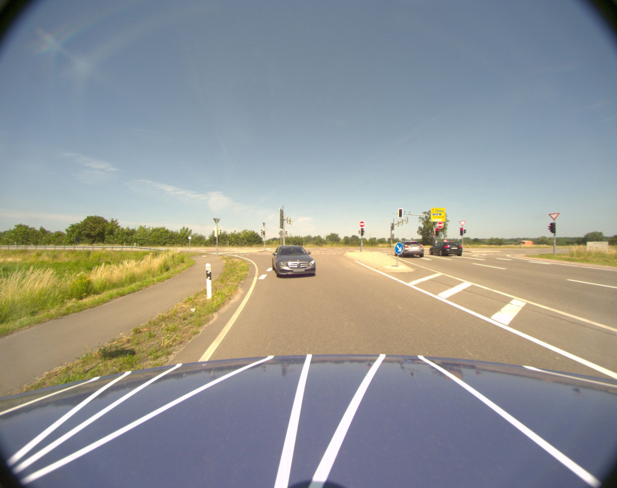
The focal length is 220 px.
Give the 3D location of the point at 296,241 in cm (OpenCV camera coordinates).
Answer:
(-335, -119, 5723)

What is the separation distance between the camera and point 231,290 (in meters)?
8.30

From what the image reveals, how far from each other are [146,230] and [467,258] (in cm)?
7554

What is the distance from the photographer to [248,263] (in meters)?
18.6

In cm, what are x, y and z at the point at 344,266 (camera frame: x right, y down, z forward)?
(232, 137, 1446)

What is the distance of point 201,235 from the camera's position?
2437 inches

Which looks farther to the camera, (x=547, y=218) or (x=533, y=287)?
(x=547, y=218)

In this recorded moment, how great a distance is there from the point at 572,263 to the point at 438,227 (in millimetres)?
17482

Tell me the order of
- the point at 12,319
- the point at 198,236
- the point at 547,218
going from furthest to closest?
the point at 198,236, the point at 547,218, the point at 12,319

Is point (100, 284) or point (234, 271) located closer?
point (100, 284)

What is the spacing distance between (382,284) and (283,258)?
4.71m

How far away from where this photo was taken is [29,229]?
66880mm

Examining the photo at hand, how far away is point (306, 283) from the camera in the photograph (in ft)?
29.8

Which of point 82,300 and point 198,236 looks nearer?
point 82,300

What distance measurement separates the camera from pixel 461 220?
102ft

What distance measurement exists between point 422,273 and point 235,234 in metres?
56.3

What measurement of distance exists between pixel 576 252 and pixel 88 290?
3198 cm

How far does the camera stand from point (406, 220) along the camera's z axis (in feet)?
145

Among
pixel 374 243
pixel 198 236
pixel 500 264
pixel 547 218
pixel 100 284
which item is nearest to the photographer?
pixel 100 284

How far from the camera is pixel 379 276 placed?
10319 millimetres

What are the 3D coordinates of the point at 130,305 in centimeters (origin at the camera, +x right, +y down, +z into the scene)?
(-585, 193, 706)

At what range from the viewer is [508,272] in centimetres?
1021

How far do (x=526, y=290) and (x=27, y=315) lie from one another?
14.9 metres
